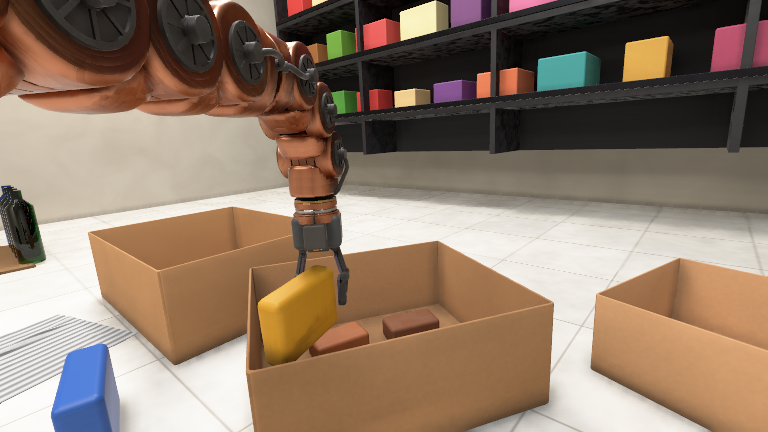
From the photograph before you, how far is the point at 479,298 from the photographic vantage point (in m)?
0.822

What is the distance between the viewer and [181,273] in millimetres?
799

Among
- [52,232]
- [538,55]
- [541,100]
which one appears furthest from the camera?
[52,232]

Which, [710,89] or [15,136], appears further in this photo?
[15,136]

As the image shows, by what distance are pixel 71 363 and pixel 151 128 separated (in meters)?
2.817

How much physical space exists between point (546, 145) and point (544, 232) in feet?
2.152

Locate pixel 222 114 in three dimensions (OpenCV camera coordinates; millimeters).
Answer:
(-149, -94, 343)

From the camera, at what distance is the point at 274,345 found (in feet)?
1.586

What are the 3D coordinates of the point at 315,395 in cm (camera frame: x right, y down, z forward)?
(-9.2, 24.0, 49.6)

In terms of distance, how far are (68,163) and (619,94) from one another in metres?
3.331

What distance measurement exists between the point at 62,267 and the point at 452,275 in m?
1.628

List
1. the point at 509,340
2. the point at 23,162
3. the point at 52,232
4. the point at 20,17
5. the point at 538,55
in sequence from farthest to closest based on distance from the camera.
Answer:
1. the point at 23,162
2. the point at 52,232
3. the point at 538,55
4. the point at 509,340
5. the point at 20,17

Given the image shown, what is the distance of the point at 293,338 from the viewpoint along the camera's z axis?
49.5 centimetres

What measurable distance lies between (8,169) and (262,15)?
7.641ft

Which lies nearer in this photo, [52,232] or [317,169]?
[317,169]

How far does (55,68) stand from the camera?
161 millimetres

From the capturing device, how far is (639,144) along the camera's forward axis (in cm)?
183.7

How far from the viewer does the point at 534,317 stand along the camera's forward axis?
0.598 metres

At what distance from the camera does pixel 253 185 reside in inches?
142.58

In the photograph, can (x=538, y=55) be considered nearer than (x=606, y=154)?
Yes

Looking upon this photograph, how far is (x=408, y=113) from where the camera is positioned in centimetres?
230.1

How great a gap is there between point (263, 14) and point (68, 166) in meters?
2.108

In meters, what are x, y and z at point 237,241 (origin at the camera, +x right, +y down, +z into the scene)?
(-0.607, 0.106, 1.537)
